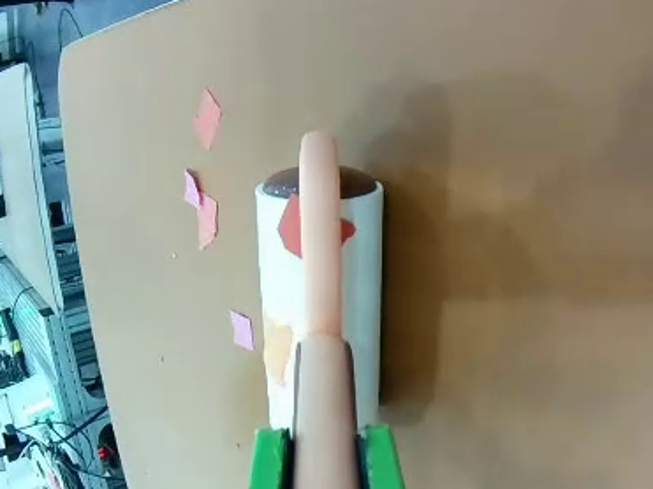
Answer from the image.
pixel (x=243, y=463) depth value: 39.2 cm
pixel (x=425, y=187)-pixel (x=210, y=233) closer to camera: pixel (x=425, y=187)
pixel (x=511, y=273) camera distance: 19.7 cm
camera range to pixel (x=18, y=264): 173.9 cm
